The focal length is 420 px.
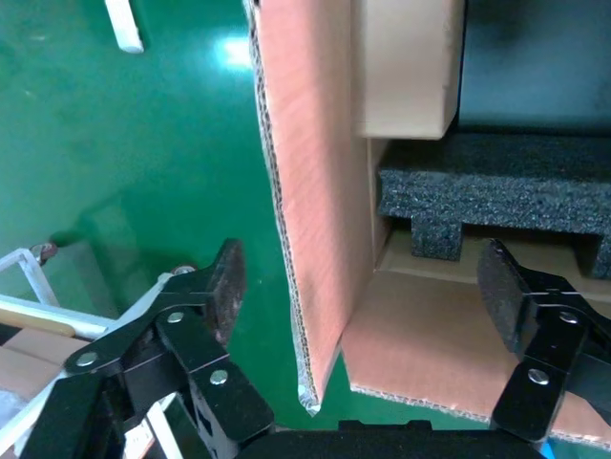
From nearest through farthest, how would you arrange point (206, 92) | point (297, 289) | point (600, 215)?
point (297, 289) < point (600, 215) < point (206, 92)

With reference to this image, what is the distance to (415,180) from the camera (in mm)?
309

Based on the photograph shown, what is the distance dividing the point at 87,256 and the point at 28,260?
200mm

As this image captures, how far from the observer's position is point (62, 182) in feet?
4.881

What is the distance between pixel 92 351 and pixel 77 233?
1.740m

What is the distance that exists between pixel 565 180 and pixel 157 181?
123.3 cm

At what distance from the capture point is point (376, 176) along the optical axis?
325 millimetres

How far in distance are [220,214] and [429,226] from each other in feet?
3.432

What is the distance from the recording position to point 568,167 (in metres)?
0.287

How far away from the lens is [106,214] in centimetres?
150.9

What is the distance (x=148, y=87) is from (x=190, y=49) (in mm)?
186

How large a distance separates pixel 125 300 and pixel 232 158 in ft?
3.208

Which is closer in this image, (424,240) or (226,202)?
(424,240)

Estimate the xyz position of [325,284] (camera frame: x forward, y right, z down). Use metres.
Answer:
(0.234, 0.011, 0.031)

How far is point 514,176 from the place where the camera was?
28.3 centimetres

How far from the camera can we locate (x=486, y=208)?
0.298m

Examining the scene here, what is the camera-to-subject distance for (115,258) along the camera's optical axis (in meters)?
1.643

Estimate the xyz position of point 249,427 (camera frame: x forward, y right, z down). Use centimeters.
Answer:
(7.7, -1.0, 3.7)

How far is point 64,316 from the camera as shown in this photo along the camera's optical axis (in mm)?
1180

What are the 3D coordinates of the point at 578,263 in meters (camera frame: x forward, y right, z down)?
(0.322, 0.221, 0.027)

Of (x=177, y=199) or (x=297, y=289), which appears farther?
(x=177, y=199)

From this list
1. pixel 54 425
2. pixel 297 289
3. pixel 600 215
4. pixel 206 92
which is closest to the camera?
pixel 54 425

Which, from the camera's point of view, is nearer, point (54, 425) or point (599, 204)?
point (54, 425)
